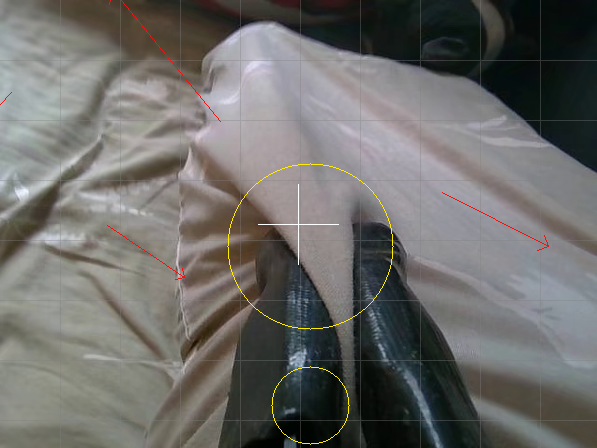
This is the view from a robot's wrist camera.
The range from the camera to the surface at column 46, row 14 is 0.468 meters.
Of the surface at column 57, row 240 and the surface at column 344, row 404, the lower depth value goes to the surface at column 344, row 404.
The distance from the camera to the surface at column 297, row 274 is 0.068 meters.
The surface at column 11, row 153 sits 0.352 meters from the camera.
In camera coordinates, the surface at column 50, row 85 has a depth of 0.415 meters.
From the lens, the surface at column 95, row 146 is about 0.395 meters away.
